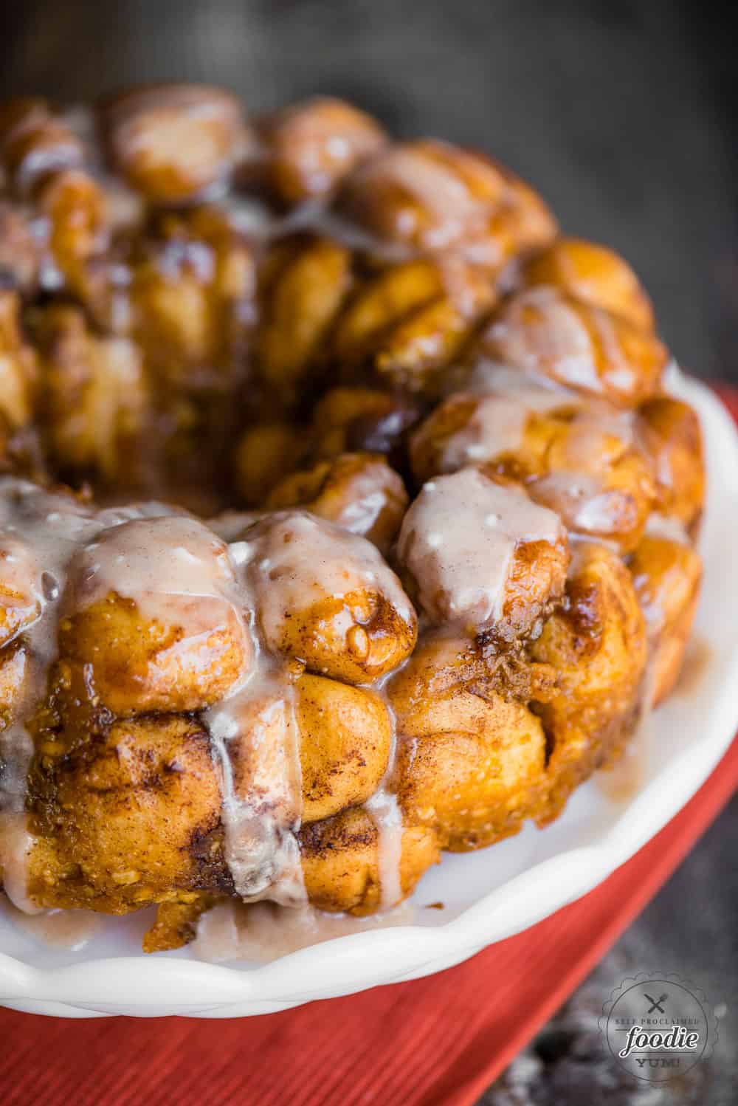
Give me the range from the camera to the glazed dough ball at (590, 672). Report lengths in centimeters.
Roughly 39.7 cm
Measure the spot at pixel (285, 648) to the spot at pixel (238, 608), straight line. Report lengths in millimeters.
Roughly 13 mm
